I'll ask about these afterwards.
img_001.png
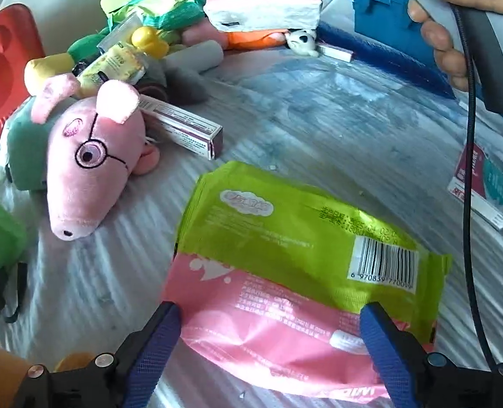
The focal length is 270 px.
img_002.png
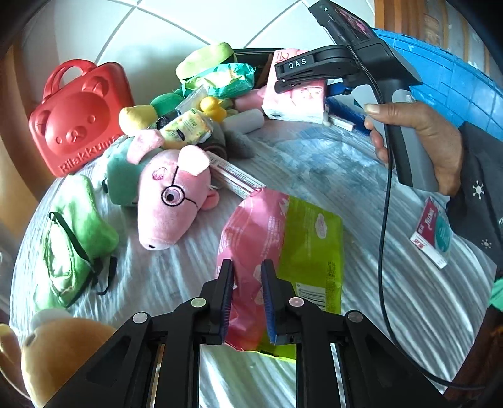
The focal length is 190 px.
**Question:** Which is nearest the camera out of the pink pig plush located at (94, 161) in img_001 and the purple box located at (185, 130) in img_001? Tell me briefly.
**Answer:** The pink pig plush, it seems.

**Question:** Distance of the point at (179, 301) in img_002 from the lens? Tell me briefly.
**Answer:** Approximately 170 millimeters.

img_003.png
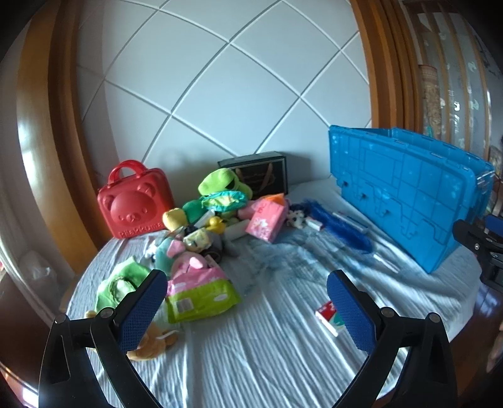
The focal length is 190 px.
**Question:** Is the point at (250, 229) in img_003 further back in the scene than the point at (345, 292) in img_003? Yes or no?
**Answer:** Yes.

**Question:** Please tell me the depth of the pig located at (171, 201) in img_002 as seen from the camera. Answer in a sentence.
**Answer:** That's 194 millimeters.

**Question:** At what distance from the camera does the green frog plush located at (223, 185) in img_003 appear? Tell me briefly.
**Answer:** 615 millimeters or so.

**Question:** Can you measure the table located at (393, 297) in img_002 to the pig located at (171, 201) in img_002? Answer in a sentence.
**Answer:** I get 262 millimeters.

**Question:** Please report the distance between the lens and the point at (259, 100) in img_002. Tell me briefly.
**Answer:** Looks like 381 millimeters.

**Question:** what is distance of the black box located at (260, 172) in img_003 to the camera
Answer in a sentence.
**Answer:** I'd say 782 millimeters.

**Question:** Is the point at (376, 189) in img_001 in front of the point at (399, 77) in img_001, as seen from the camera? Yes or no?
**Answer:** Yes.

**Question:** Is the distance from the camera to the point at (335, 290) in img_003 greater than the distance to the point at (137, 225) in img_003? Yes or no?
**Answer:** No.

